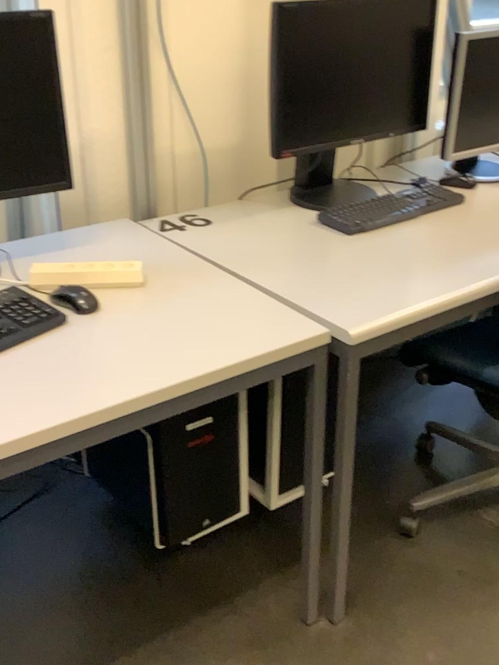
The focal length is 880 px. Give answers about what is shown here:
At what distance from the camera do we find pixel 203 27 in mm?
2272

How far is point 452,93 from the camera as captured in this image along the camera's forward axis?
8.05 feet

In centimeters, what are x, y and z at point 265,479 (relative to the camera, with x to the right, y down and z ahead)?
(4, 35, 208)

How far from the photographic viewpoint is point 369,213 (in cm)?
224

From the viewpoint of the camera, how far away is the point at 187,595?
2063 millimetres

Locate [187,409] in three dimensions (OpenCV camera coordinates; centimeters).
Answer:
(-11, 14, 159)

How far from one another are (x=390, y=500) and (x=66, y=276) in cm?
107

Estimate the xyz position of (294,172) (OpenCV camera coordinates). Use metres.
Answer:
(0.12, -0.43, 2.32)

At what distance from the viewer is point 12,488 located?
2.40m

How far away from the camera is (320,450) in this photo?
2.04 meters

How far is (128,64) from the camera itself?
2138 mm

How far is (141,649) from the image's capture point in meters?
1.92

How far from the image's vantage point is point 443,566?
2.14 meters

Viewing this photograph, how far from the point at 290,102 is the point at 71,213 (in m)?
0.67

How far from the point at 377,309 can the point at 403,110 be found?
0.84 meters
